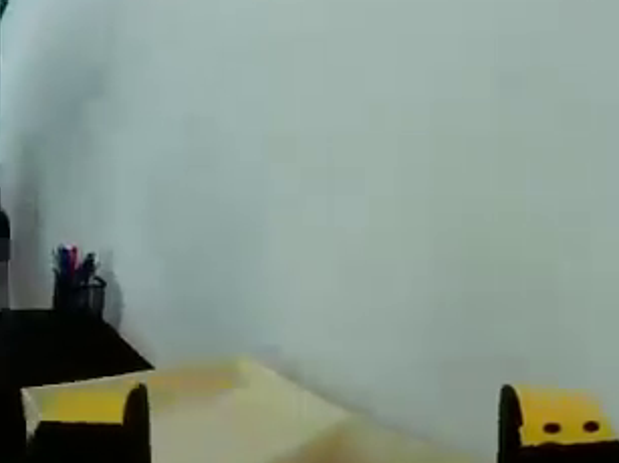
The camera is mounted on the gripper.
**Question:** Estimate depth: the surface at <33, 73>. [cm] Just the number.
**Answer:** 106.1

**Question:** the depth at the pen cup at <77, 292>? [cm] Just the number.
**Answer:** 59.9

**Question:** What's the distance from my viewpoint to the surface at <61, 228>? [cm] Just the number.
**Answer:** 80.9

**Question:** distance camera the surface at <186, 204>
[cm] Just the number.
**Answer:** 55.5

